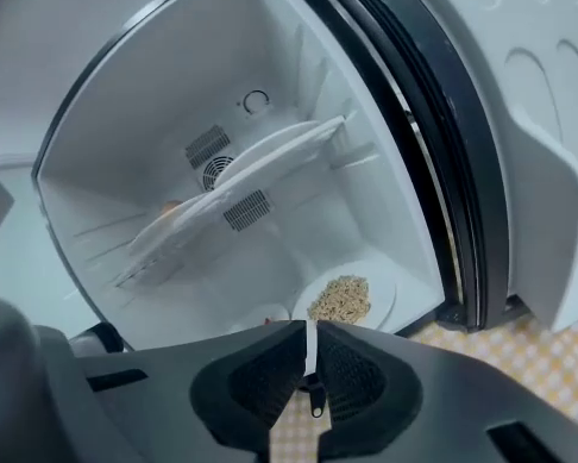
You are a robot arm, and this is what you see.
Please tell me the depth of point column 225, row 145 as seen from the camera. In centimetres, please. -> About 31.0 cm.
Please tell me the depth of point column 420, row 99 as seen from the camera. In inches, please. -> The depth is 2.8 in.
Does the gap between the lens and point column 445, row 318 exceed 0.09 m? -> Yes
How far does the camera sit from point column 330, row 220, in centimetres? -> The camera is 33.8 cm from point column 330, row 220.
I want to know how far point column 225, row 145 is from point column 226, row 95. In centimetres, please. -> Somewhere around 9.4 cm.
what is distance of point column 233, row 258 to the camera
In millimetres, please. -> It's 367 mm away.
